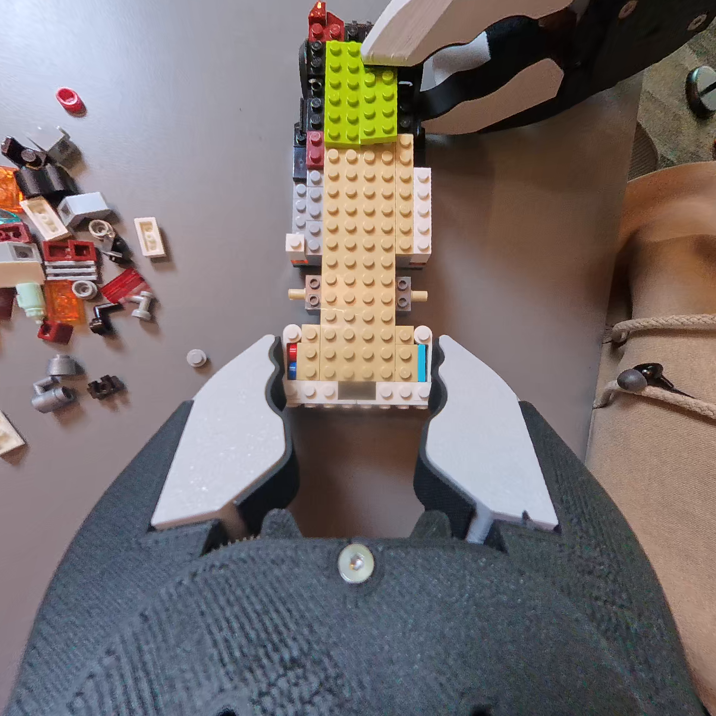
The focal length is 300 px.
Question: From this vantage point, how far off is point column 86, row 172 (centimetres)? Leave out the unit.
Answer: 12.8

Question: In this image, is point column 704, row 506 over 40 centimeters away from the camera? Reply YES or NO.
Answer: NO

Question: Depth estimate for point column 432, row 470, please. Measure in centimetres. Leave out the unit.
Answer: 7.0

Question: Point column 588, row 487 and point column 320, row 62: which one is nearer to the camera?
Answer: point column 588, row 487

Question: i need the depth for point column 197, row 5
Measure in centimetres. Leave out the unit.
Answer: 14.1

Question: I'm wondering how far point column 148, row 294 is from point column 197, row 5. Measure in centimetres. Leave out the unit.
Answer: 13.9

Question: What is the distance between the camera and point column 148, row 294 (centimetres)? Leave out the unit.
Answer: 13.0

Question: How far apart, point to point, are point column 432, row 470 and point column 704, row 506 (centimetres)? Leave out the unit.
Answer: 18.0

